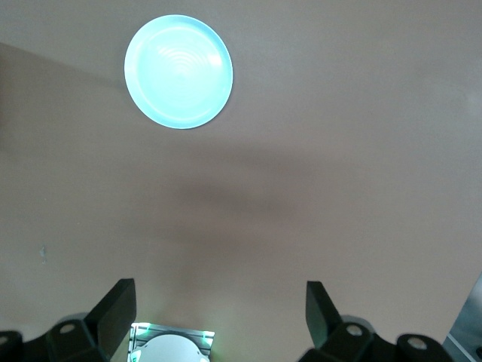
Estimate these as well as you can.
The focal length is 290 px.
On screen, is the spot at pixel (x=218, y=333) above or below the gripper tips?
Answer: Below
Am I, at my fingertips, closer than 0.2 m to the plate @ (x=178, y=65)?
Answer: No
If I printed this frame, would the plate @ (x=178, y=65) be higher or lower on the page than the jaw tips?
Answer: Higher
